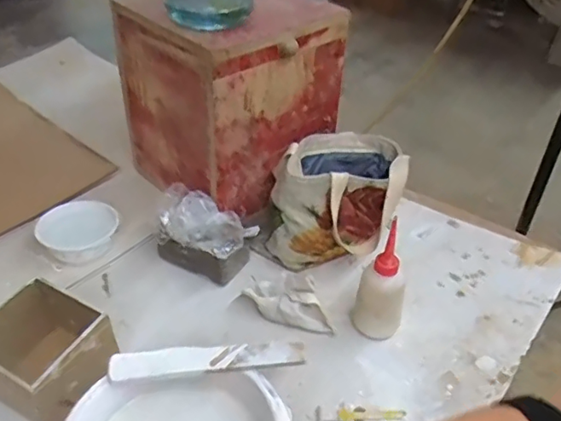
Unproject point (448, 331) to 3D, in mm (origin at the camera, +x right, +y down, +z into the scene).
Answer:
(224, 162, 750)

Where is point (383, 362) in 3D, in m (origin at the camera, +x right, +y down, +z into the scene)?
(0.131, 0.194, 0.713)

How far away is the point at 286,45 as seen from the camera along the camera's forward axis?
0.744 m

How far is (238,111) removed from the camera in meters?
0.761

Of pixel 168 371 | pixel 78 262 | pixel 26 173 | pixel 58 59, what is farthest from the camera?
pixel 58 59

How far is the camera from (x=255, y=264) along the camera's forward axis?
83.7 centimetres

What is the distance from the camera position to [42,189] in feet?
3.065

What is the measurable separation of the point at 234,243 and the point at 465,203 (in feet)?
4.787

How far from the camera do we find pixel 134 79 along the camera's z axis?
85.7 centimetres

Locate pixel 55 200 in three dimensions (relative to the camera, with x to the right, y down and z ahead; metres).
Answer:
(-0.370, -0.016, 0.922)

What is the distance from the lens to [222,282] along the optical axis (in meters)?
0.793

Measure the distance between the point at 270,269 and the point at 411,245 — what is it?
23.1 cm

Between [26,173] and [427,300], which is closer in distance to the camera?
[427,300]

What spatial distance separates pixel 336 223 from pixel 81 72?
84.1 cm

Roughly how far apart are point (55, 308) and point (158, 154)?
0.322m

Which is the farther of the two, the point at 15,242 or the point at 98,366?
the point at 15,242

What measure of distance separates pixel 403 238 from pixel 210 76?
40.6cm

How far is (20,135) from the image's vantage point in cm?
104.1

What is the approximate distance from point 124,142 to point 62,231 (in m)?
0.280

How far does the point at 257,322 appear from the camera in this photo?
2.456ft

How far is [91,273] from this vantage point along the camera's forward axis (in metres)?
0.809

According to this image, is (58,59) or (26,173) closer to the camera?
(26,173)

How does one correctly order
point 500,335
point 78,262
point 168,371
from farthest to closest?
point 78,262 > point 500,335 > point 168,371
